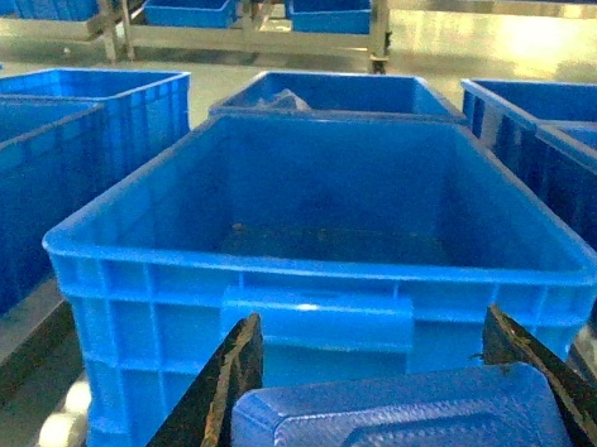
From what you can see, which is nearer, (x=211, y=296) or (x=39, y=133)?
(x=211, y=296)

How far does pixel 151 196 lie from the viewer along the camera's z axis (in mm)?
428

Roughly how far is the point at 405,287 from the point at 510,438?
19.7 centimetres

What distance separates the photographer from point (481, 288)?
10.35 inches

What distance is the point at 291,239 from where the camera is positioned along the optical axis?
68.3 cm

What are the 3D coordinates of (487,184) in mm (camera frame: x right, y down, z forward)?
(179, -37, 474)

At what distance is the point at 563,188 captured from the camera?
570 millimetres

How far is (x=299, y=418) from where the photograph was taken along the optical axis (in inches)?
2.46

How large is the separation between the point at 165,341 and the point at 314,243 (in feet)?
1.271

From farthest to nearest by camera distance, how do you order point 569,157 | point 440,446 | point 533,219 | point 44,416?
1. point 569,157
2. point 44,416
3. point 533,219
4. point 440,446

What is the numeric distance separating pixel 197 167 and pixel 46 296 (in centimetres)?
19.7

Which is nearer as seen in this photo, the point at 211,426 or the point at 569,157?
the point at 211,426

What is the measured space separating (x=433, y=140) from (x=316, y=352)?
0.434m

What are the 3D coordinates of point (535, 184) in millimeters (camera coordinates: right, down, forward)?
(313, -51, 656)

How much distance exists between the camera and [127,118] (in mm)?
825

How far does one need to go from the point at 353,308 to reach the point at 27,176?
0.423m

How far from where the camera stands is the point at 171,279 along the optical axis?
0.280 m

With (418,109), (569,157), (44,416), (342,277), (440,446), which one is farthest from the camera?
(418,109)

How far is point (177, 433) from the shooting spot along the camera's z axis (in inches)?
2.65

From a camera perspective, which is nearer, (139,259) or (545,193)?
(139,259)

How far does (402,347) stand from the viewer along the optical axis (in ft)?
0.866

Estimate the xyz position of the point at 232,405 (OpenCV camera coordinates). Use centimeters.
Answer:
(-0.9, 2.4, 6.8)

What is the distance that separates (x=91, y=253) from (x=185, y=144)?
0.258 m
